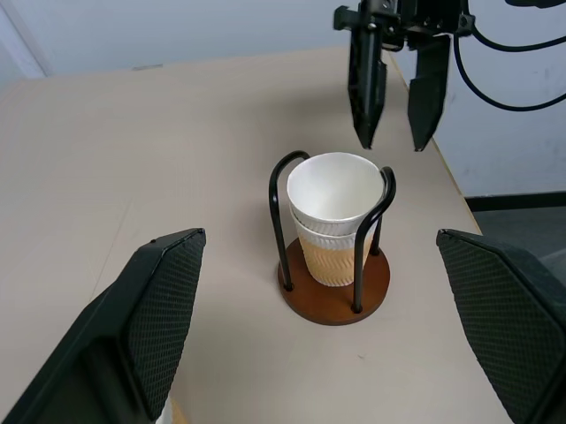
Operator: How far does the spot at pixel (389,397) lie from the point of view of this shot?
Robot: 267 millimeters.
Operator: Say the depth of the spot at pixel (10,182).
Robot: 504 millimeters.
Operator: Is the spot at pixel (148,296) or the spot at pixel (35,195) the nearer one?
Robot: The spot at pixel (148,296).
